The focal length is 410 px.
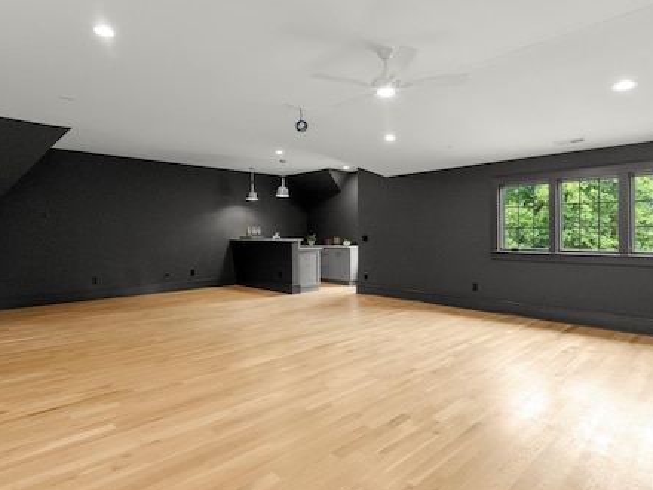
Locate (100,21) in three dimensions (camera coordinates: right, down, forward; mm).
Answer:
(-1530, -1512, 2805)

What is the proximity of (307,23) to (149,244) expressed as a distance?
6936mm

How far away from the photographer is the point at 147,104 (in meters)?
4.67

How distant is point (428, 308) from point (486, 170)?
247cm

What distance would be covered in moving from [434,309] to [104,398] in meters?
5.07

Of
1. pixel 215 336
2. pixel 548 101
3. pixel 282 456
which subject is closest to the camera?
pixel 282 456

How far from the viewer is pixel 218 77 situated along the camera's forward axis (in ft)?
12.5

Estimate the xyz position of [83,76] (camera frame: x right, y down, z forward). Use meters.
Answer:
(-2.22, -1.55, 3.81)

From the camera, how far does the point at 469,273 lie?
6933 millimetres

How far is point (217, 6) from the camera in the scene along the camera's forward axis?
2.61 meters

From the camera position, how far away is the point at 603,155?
18.2ft

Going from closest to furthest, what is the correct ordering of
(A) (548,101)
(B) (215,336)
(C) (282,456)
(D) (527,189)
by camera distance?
(C) (282,456)
(A) (548,101)
(B) (215,336)
(D) (527,189)

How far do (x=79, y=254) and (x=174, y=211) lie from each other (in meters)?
2.00

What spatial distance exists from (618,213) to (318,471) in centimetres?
536

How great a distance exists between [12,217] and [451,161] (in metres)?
7.32

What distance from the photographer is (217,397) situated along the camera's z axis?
308cm

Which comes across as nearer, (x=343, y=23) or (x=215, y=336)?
(x=343, y=23)

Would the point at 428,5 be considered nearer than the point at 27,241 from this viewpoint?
Yes

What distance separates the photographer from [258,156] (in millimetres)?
7742

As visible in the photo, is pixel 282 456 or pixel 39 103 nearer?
pixel 282 456

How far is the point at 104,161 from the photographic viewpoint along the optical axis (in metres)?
7.96

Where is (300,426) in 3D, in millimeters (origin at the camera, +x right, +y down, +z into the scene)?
(-162, 1139, 2599)

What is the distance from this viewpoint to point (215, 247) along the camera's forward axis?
9598mm
